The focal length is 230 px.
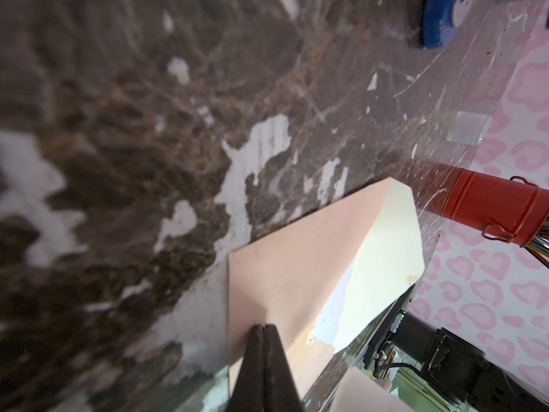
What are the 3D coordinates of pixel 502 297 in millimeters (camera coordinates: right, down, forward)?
(558, 210, 598)

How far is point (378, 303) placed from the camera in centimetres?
20.3

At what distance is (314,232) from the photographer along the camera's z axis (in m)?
0.098

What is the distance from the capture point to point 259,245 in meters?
0.076

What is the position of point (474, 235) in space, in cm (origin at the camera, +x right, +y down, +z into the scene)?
(49.9, 6.9, 60.5)

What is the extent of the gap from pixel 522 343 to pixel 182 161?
2.916ft

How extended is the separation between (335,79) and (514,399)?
50.2 cm

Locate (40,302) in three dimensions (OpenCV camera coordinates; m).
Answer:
(-0.040, 0.016, 0.037)

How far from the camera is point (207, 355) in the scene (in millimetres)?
78

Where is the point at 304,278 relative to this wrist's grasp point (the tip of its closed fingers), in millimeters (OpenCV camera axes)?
(19, -20, 13)

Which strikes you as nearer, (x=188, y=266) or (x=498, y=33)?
(x=188, y=266)

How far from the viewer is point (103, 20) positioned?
0.103 feet

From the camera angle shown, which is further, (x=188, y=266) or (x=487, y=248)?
(x=487, y=248)

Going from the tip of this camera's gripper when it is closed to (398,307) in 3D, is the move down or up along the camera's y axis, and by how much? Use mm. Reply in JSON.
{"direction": "down", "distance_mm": 129}

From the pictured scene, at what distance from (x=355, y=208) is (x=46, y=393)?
0.120 metres

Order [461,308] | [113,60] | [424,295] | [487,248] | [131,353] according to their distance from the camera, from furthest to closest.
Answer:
[424,295] → [461,308] → [487,248] → [131,353] → [113,60]

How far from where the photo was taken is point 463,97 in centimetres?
21.9

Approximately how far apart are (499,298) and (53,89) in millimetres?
851

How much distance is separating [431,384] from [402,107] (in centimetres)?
45.4

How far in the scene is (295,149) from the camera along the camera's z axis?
72 mm

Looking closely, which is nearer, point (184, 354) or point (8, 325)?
point (8, 325)

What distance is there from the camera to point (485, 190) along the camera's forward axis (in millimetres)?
401

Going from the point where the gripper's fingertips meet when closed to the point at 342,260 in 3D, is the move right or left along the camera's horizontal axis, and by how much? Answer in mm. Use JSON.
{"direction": "right", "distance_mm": 44}

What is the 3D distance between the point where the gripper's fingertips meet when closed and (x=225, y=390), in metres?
0.026

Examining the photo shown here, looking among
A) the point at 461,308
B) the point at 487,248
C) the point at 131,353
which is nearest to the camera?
the point at 131,353

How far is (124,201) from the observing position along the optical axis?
42mm

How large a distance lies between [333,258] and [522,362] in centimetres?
82.5
